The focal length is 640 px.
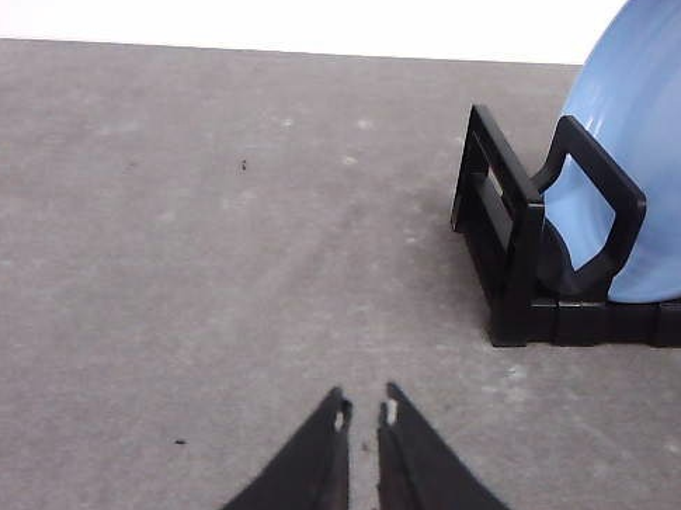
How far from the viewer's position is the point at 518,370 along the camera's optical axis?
296mm

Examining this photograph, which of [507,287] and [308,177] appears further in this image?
[308,177]

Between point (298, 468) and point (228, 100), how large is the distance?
51.2 cm

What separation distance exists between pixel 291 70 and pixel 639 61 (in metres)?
0.357

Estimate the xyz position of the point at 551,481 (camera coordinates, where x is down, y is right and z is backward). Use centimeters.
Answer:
(8.8, 8.2, -24.5)

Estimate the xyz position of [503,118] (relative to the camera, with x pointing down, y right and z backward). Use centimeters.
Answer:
(-12.2, 14.6, -56.7)

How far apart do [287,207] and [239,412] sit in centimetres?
17.4

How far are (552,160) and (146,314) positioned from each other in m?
0.244

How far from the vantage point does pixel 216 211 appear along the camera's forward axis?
40.5 cm

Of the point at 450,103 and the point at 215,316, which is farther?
the point at 450,103

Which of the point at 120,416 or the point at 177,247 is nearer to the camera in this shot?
the point at 120,416

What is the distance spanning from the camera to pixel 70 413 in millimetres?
264

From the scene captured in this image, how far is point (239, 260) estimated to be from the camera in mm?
360

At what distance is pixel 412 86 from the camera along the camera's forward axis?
2.050ft

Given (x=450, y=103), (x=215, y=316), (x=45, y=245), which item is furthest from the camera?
(x=450, y=103)

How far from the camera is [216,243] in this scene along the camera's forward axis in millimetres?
373

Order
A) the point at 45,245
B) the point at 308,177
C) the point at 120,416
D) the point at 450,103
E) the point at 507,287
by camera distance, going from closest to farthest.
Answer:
the point at 120,416 < the point at 507,287 < the point at 45,245 < the point at 308,177 < the point at 450,103

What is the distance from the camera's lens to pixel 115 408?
0.876 feet

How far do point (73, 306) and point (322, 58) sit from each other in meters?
0.450

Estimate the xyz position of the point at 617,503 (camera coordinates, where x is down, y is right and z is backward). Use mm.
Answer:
(94, 104, -238)

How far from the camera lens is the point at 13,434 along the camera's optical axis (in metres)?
0.254

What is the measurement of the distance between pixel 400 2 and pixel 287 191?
0.340 m

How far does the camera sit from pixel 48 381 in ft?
0.912
